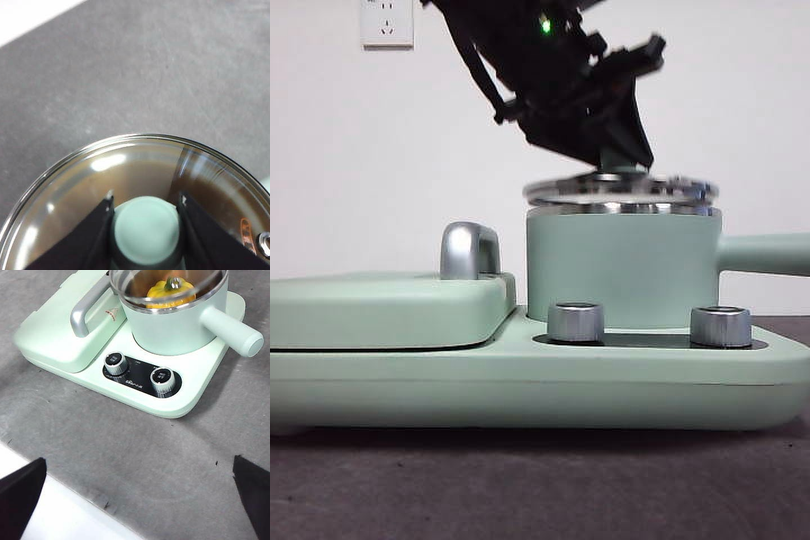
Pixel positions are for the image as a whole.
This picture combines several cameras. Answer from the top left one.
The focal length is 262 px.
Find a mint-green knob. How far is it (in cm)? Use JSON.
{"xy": [146, 226], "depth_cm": 9.8}
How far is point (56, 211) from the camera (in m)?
0.153
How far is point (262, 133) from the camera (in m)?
0.375
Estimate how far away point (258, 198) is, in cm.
15.4
